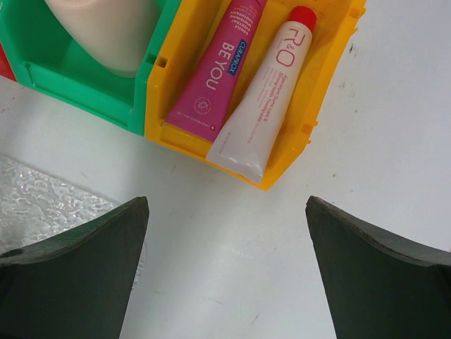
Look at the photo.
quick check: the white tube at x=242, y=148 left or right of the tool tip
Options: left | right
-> right
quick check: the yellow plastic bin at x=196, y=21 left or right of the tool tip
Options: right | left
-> left
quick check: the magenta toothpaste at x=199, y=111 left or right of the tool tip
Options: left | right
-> left
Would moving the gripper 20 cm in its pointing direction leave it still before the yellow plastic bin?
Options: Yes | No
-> No
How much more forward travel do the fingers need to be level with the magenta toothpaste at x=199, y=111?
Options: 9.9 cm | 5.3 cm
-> 9.9 cm
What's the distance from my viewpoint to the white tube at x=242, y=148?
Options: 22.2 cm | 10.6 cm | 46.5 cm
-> 22.2 cm
